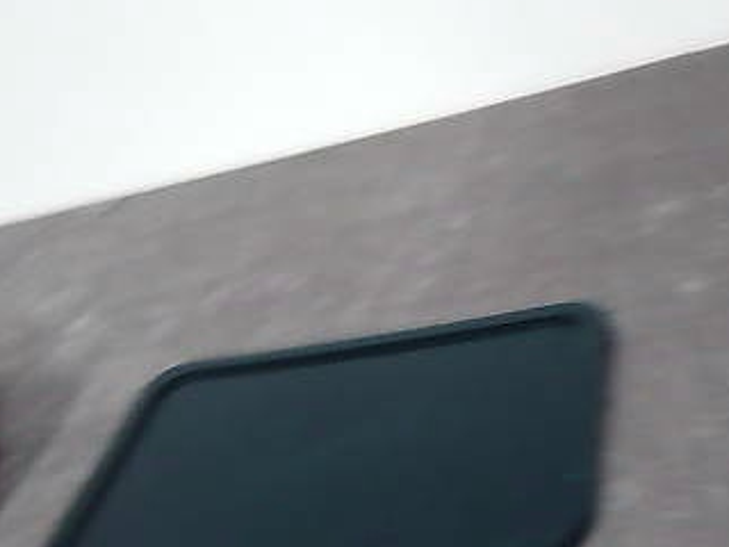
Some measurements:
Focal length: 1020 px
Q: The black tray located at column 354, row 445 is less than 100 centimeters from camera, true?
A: yes
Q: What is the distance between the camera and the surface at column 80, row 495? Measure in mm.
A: 517
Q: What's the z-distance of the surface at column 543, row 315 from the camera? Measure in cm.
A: 49.9
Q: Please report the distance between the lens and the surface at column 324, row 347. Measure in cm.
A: 55.1
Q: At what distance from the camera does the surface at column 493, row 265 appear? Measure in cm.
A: 56.8
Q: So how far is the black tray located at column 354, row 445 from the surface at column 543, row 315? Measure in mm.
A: 113
